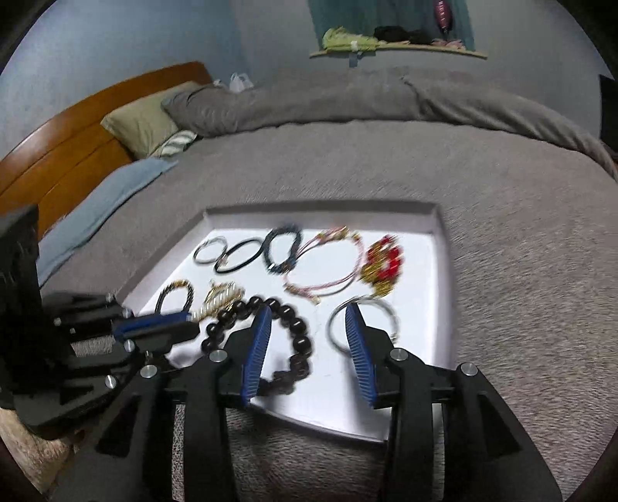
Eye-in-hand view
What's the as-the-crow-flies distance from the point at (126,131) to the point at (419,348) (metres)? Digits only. 1.340
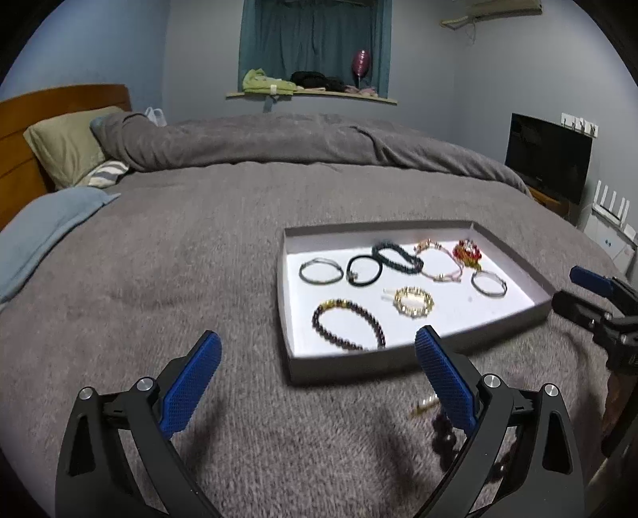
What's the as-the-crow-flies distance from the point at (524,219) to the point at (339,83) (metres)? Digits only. 2.387
